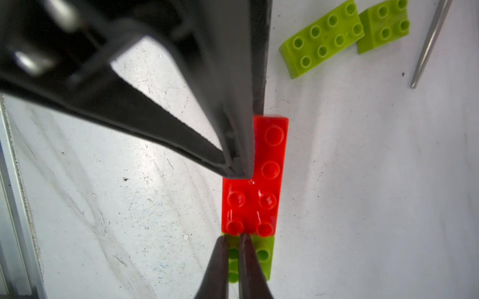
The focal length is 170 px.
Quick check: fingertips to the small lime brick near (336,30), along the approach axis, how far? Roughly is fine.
Looks like 11 centimeters.
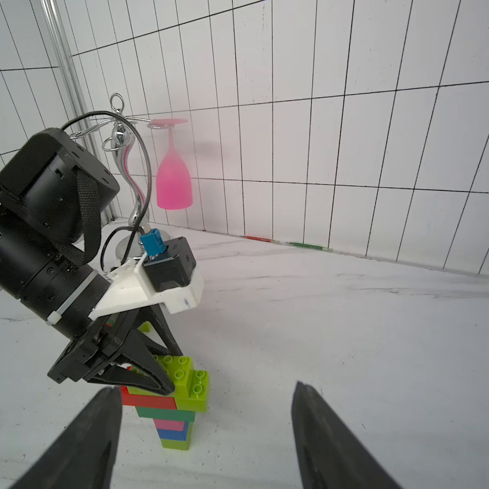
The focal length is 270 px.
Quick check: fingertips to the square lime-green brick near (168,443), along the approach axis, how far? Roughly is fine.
Looks like 13 centimeters.
